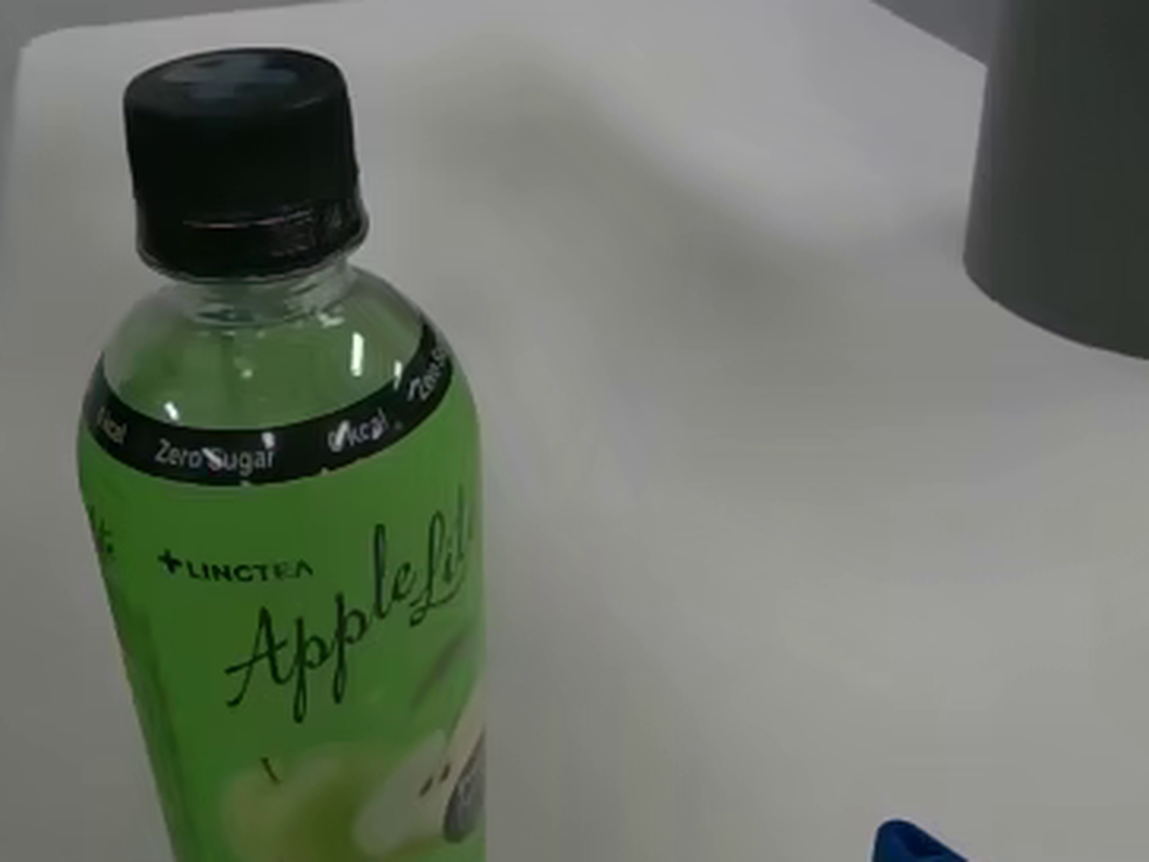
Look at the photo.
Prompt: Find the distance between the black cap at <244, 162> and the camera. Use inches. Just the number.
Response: 6.1

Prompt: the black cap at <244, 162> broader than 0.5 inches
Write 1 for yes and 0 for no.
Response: 1

